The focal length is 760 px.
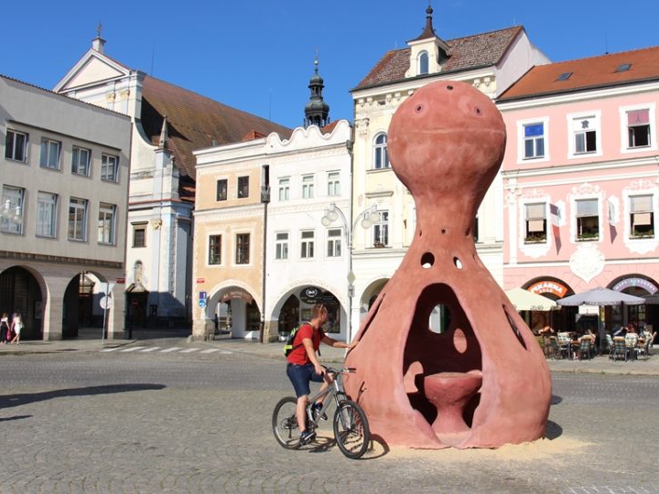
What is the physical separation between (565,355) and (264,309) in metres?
17.1

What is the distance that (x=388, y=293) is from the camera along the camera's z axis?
9843 millimetres

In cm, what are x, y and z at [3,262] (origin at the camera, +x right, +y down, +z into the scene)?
(-1477, 68, 3537)

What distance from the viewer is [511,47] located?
3472 cm

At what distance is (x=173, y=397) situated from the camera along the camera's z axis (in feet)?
48.0

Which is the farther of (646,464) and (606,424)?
(606,424)

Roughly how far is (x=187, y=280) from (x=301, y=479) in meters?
45.9

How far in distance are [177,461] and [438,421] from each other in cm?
337

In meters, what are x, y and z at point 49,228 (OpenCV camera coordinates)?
(-13.64, -0.92, 38.01)

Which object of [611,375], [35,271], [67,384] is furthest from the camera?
[35,271]

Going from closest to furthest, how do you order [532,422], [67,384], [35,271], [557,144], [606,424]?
[532,422] → [606,424] → [67,384] → [557,144] → [35,271]

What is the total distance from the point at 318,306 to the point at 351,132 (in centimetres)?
2900

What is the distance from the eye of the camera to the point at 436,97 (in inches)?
400

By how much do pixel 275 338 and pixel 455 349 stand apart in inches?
1123

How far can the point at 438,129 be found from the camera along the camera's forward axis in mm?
9945

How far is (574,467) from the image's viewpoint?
8.07 meters

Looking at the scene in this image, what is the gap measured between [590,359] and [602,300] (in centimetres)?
233

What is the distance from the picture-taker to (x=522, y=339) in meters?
9.57

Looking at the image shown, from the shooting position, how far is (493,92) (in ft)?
109

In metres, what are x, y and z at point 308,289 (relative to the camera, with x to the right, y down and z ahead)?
(-1.03, 2.14, 38.56)

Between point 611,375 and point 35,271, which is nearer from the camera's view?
point 611,375

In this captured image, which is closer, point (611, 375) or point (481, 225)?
point (611, 375)

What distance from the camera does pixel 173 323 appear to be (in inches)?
2017
